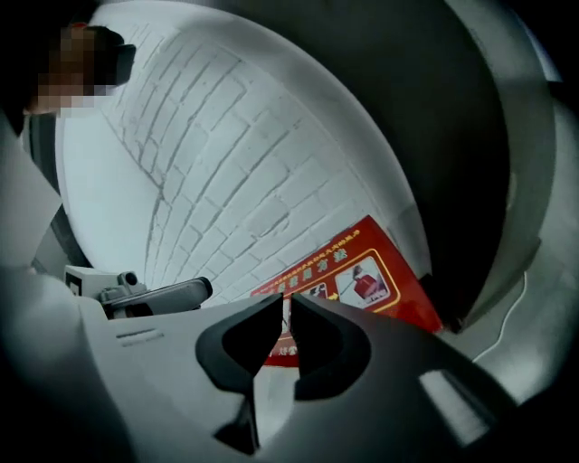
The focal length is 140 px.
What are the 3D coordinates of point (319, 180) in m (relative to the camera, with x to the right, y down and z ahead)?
(0.057, -0.090, 0.250)

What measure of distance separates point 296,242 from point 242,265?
0.583ft

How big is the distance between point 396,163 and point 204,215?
0.44 m

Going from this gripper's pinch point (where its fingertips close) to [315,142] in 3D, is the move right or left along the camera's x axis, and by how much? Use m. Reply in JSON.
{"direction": "right", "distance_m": 0.052}

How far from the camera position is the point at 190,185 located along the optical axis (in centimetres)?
28.7

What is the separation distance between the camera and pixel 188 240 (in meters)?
0.36

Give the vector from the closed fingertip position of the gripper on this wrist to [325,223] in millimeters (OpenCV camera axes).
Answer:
(83, -61, 183)

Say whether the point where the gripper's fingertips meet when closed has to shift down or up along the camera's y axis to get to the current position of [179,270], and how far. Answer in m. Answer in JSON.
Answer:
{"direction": "down", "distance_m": 0.119}

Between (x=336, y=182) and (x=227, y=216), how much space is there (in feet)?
0.84

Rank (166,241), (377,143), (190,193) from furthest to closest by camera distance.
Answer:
(166,241) > (190,193) > (377,143)

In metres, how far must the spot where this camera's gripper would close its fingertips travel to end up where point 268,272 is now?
0.28

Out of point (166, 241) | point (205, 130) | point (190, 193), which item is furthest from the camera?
point (166, 241)

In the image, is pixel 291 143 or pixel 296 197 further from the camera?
pixel 296 197

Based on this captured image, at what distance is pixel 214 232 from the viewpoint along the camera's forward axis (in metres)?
0.34

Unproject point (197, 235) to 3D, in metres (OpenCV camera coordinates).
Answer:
(-0.267, 0.023, 0.352)

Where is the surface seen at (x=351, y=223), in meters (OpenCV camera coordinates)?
(0.133, -0.008, 0.280)

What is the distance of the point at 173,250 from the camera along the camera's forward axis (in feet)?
1.30

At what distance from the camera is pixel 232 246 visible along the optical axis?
350mm

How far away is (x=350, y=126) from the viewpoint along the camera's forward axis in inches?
7.42

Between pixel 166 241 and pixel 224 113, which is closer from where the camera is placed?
pixel 224 113

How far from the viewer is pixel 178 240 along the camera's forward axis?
0.37 meters

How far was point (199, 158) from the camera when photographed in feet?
0.84

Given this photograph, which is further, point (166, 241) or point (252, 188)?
point (166, 241)

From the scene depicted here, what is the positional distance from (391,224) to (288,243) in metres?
0.24

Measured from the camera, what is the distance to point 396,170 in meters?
0.21

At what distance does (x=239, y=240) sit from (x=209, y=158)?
0.21 metres

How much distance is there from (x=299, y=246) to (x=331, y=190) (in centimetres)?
14.8
